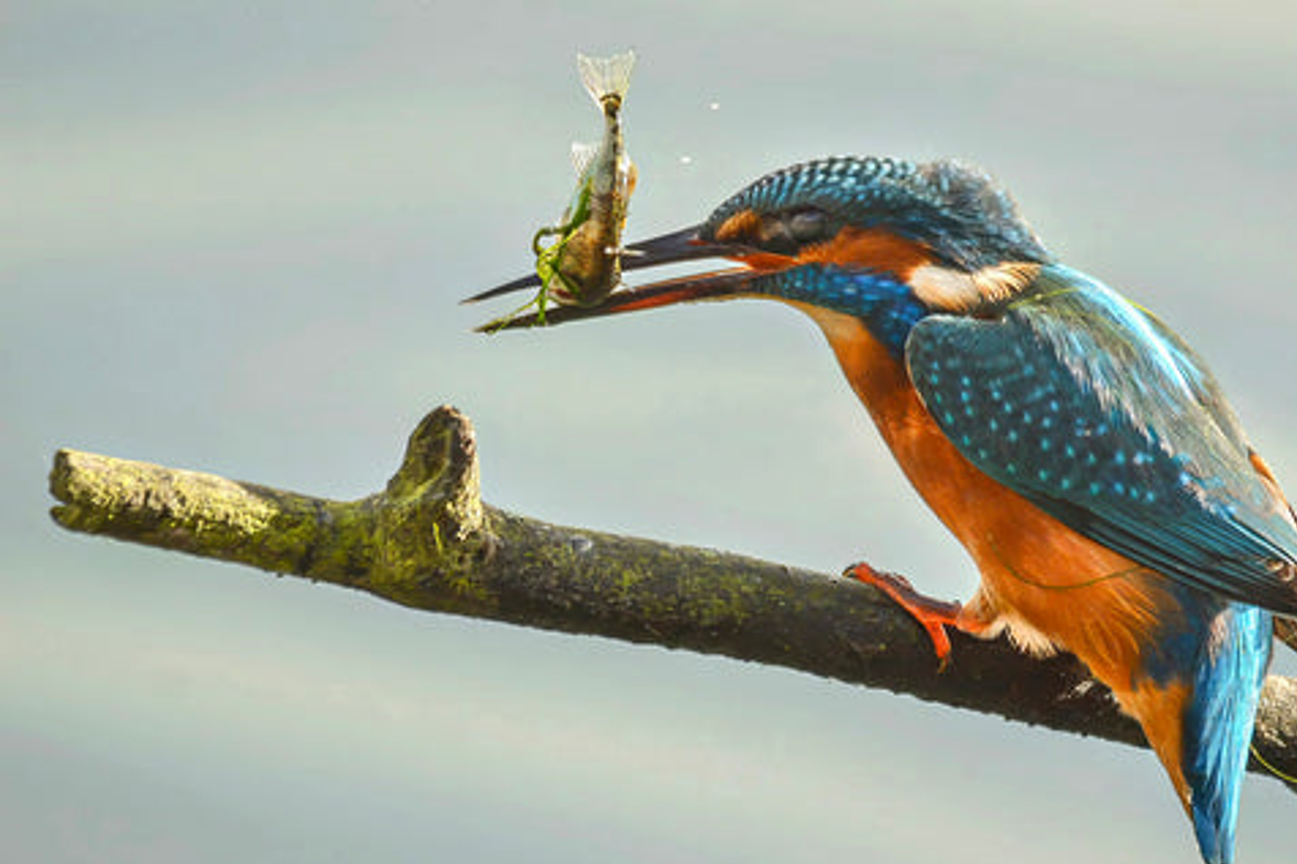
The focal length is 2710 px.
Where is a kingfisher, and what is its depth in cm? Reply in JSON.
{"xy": [1031, 445], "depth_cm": 39.1}
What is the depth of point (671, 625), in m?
0.395
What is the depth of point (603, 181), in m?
0.391
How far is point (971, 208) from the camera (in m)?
0.400
